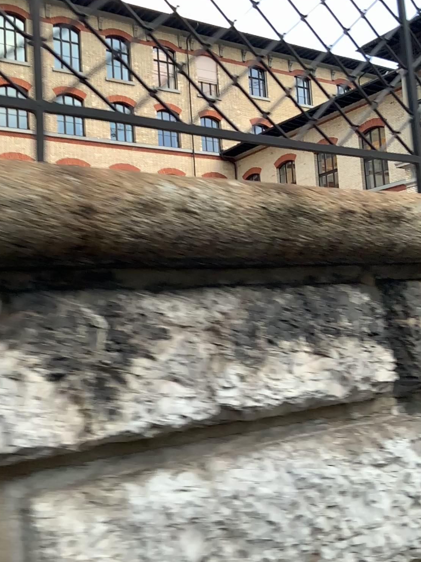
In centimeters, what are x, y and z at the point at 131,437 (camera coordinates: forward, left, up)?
(135, 17, -34)

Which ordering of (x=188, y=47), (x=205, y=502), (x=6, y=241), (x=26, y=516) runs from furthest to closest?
1. (x=188, y=47)
2. (x=205, y=502)
3. (x=26, y=516)
4. (x=6, y=241)

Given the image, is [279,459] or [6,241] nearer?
[6,241]

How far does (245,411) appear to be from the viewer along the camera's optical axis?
1473 mm

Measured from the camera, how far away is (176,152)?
1.49 meters

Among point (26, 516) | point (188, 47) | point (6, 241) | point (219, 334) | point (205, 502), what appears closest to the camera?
point (6, 241)

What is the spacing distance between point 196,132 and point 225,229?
348mm

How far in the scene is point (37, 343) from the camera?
1.19 metres

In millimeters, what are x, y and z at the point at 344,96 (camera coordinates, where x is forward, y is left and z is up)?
(1911, -428, 589)

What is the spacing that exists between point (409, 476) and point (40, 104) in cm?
137

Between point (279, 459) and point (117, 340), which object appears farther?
point (279, 459)

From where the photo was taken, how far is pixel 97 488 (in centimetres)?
126

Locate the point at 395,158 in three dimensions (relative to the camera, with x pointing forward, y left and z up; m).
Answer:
(2.01, -0.62, 0.41)

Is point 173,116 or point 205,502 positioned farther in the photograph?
point 173,116

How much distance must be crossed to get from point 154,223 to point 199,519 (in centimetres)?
64

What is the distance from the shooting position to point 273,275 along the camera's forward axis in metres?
1.64

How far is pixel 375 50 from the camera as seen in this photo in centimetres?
199

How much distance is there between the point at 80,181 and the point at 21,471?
0.59m

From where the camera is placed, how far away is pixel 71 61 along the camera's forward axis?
4.54 feet

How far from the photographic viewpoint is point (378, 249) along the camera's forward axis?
5.87 ft

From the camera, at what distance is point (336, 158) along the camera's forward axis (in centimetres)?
183

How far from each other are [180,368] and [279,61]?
3.23 ft

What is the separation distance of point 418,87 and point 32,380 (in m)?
1.66
